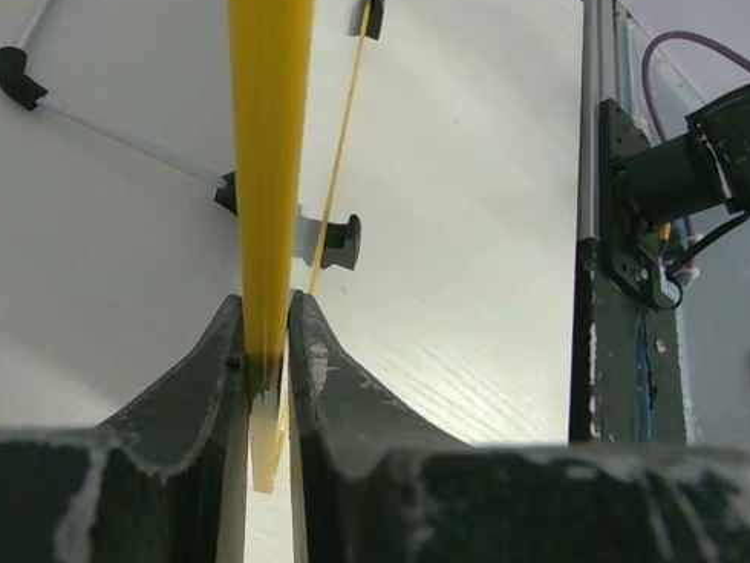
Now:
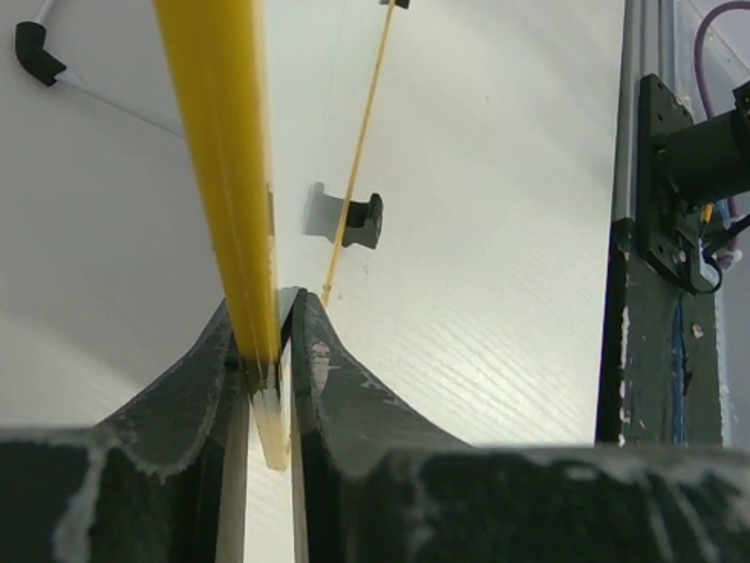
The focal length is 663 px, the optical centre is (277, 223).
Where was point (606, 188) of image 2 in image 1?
[571, 209]
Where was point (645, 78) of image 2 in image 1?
[603, 103]
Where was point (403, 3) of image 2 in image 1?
[373, 35]
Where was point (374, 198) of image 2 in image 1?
[352, 219]
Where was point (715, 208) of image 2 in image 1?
[673, 227]
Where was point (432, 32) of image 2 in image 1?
[402, 62]
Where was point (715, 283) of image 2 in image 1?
[676, 300]
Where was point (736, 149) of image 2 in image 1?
[692, 171]
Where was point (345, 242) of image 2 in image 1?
[323, 263]
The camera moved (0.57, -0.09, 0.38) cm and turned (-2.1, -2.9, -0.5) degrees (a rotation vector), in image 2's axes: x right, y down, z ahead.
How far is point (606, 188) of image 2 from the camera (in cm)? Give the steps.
In image 1: (571, 209)
Lens distortion: small
Without the rotation = (571, 209) rotated by (2.1, 2.9, 0.5) degrees = (613, 187)
Shift in x = 613 - 606 = 7 px, too small to triangulate
Depth by eye ≈ 48.0 cm
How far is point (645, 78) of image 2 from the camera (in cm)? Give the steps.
In image 1: (603, 103)
Lens distortion: small
Without the rotation = (603, 103) rotated by (2.1, 2.9, 0.5) degrees = (650, 77)
Shift in x = 650 - 645 = 5 px, too small to triangulate
Depth by eye ≈ 55.9 cm
